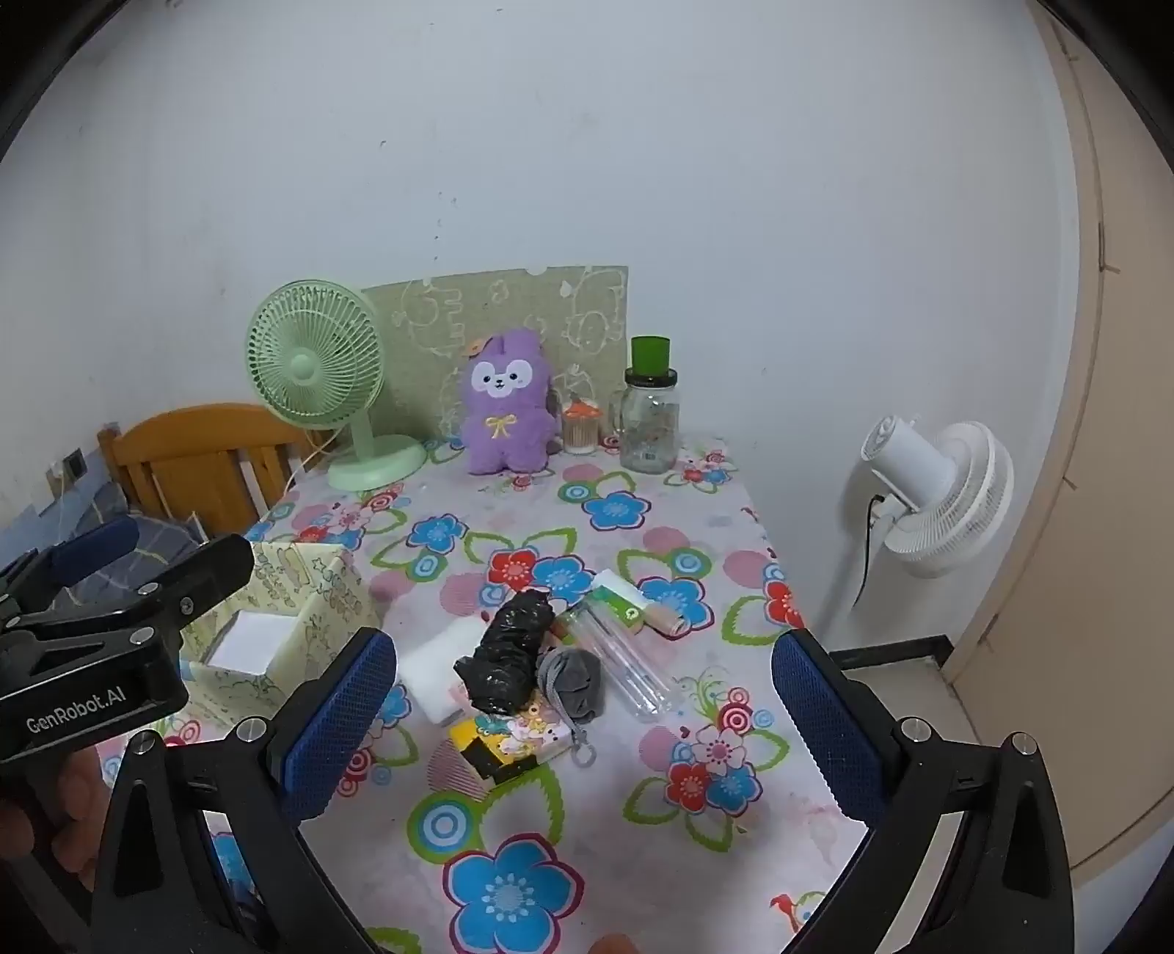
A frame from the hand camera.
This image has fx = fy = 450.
Question: What would the coordinates of the purple plush bunny be in the camera's reference frame (x right, y down, z forward), in meters?
Answer: (-0.106, -0.104, 0.624)

